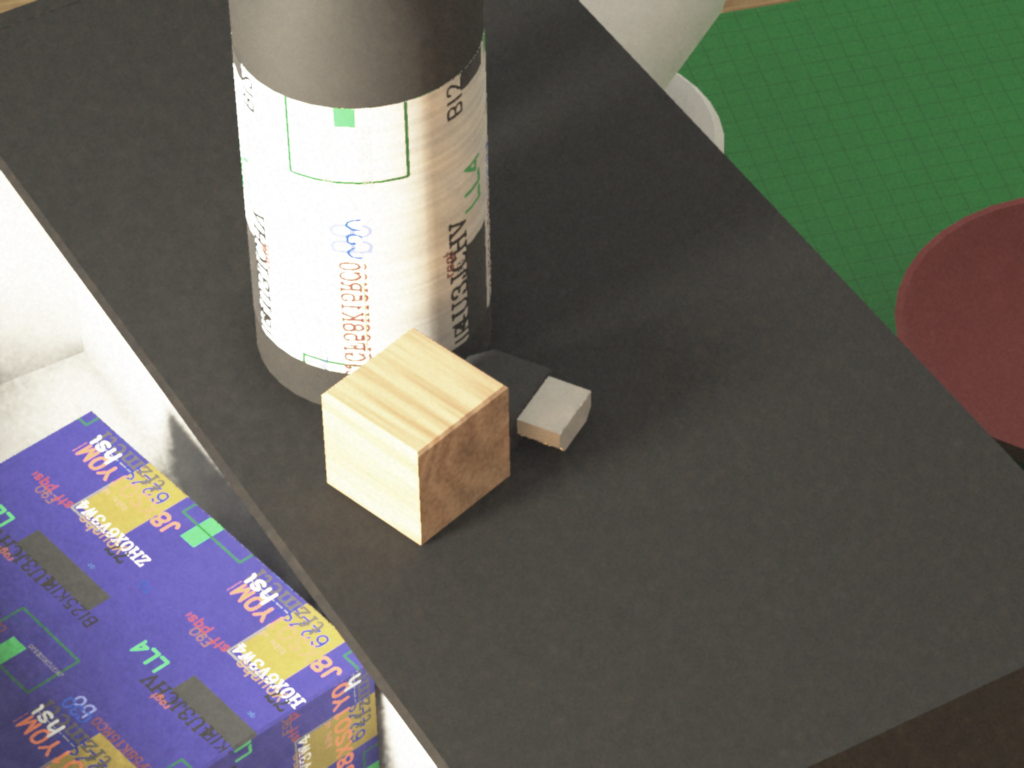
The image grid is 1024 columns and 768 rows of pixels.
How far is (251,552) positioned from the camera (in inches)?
46.93

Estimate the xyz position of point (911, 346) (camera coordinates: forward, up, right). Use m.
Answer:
(1.442, 0.014, 0.151)

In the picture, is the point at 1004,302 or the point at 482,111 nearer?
the point at 482,111

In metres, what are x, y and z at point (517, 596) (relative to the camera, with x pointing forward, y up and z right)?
(1.020, -0.057, 0.001)

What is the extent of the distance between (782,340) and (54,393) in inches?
11.49

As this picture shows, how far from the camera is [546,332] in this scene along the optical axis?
109.3 centimetres

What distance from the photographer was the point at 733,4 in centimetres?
307.4

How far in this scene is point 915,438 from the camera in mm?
1060

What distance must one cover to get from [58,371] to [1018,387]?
15.61 inches

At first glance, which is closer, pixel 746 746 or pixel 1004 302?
pixel 746 746

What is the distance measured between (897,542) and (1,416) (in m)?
0.358

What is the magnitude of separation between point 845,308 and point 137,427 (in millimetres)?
273

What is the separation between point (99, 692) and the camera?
3.622 feet

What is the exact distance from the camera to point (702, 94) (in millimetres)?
1552

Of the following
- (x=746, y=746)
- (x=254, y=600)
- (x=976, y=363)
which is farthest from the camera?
(x=976, y=363)

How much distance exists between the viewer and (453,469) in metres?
1.026

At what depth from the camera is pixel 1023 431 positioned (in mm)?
1450

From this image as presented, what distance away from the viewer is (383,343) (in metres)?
1.052

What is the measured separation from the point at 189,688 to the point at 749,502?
0.587 ft

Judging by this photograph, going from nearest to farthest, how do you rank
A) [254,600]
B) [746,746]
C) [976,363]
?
[746,746] < [254,600] < [976,363]

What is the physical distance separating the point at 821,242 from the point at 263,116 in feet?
1.835

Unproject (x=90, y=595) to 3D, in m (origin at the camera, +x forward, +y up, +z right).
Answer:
(1.131, -0.063, -0.125)
